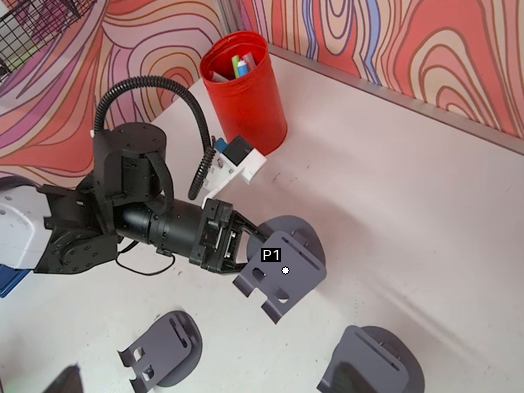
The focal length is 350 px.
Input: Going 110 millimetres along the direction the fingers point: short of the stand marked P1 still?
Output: Yes
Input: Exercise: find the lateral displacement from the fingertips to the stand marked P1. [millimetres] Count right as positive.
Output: 71
